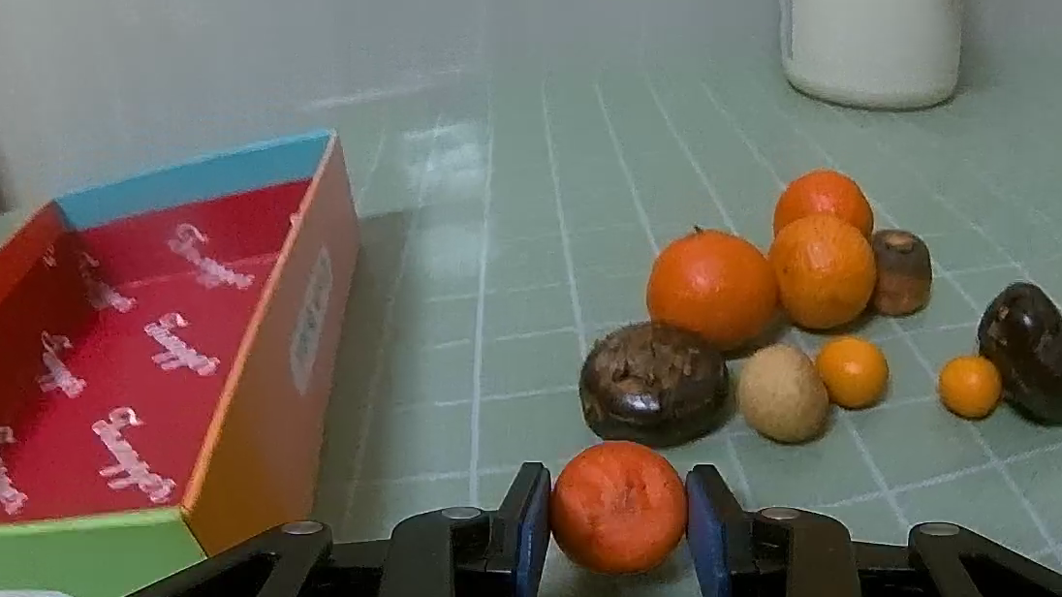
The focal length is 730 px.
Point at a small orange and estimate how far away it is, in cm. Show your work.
Pixel: (854, 371)
Endpoints: (838, 337), (872, 405)
Size in pixels = √((872 - 838)² + (405 - 337)²) = 76 px
Real size ≈ 2.3 cm
Depth = focal length · real size / size in pixels = 730 · 2.3 / 76 = 22.1 cm
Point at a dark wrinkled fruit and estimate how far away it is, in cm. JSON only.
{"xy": [1047, 366], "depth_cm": 17.7}
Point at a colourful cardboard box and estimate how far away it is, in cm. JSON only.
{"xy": [111, 410], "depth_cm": 22.7}
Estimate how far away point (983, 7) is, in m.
0.529
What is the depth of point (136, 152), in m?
0.521
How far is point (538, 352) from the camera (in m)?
0.250
